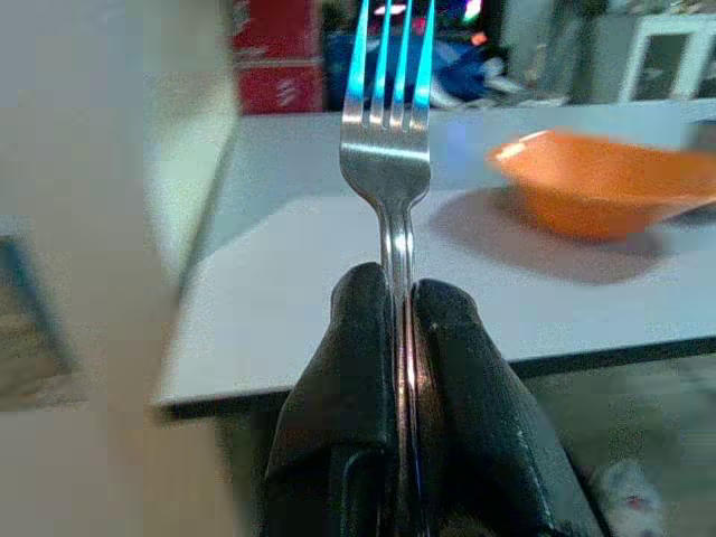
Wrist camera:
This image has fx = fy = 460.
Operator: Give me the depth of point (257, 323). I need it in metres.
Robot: Approx. 0.284 metres.
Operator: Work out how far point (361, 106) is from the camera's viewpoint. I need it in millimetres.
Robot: Approx. 127 millimetres.
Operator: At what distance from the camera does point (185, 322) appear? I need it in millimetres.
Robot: Approx. 282 millimetres.
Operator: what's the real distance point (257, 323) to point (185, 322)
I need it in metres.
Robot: Approx. 0.045 metres.
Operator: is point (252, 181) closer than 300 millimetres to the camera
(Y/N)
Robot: N.
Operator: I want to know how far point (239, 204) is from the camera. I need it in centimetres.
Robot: Approx. 46.8 centimetres.
